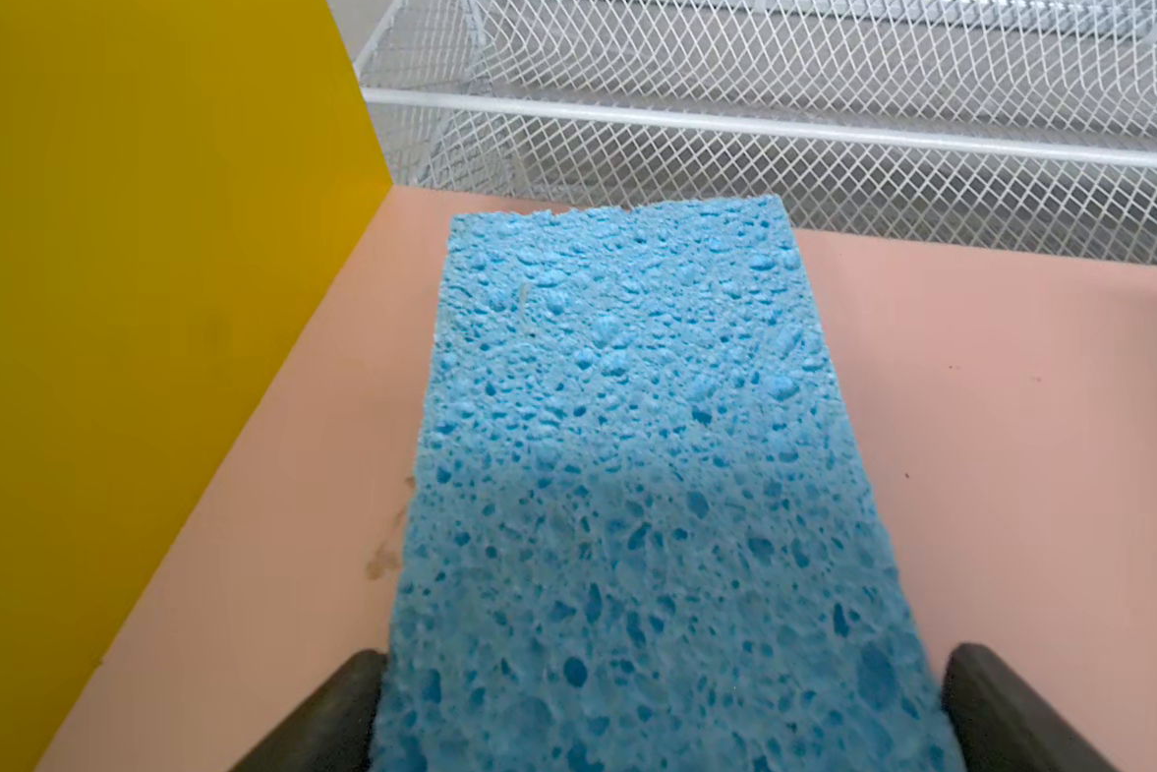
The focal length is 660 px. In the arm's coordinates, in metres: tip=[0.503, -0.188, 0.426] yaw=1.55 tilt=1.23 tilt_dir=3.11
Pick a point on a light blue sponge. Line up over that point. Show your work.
Light blue sponge: at (629, 471)
Where the gripper would land: (672, 696)
Gap right in the picture ≈ -0.006 m
Gap up in the picture ≈ 0.024 m
Picture right, in the arm's axes = (cos(yaw), sin(yaw)) = (cos(1.55), sin(1.55)) = (0.021, 1.000)
Picture up, in the arm's axes = (-sin(yaw), cos(yaw)) = (-1.000, 0.021)
Move = gap right × picture right + gap up × picture up = -0.006 × (0.021, 1.000) + 0.024 × (-1.000, 0.021) = (-0.024, -0.005) m
New position = tip + move = (0.503, -0.188) + (-0.024, -0.005) = (0.479, -0.193) m
Length of the move = √((-0.024)² + (-0.005)²) = 0.025 m
Lined up to begin with (within 0.02 m)? 0.025 ≥ 0.02, so no
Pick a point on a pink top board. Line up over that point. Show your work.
Pink top board: at (1058, 391)
Where the gripper would land: (672, 696)
Gap right in the picture ≈ 0.079 m
Gap up in the picture ≈ 0.055 m
Picture right, in the arm's axes = (cos(yaw), sin(yaw)) = (cos(1.55), sin(1.55)) = (0.021, 1.000)
Picture up, in the arm's axes = (-sin(yaw), cos(yaw)) = (-1.000, 0.021)
Move = gap right × picture right + gap up × picture up = 0.079 × (0.021, 1.000) + 0.055 × (-1.000, 0.021) = (-0.053, 0.080) m
New position = tip + move = (0.503, -0.188) + (-0.053, 0.080) = (0.450, -0.108) m
Length of the move = √((-0.053)² + 0.080²) = 0.096 m
Lined up to begin with (within 0.02 m)? 0.096 ≥ 0.02, so no
